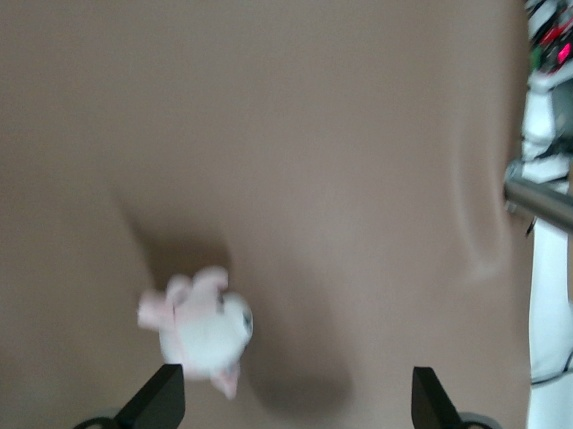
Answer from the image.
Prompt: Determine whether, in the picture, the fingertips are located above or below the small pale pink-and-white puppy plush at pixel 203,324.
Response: below

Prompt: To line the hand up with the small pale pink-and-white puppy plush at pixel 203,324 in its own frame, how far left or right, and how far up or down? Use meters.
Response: left: 0.139, down: 0.066

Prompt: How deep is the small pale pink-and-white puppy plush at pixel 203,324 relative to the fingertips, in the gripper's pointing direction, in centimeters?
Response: 31.5

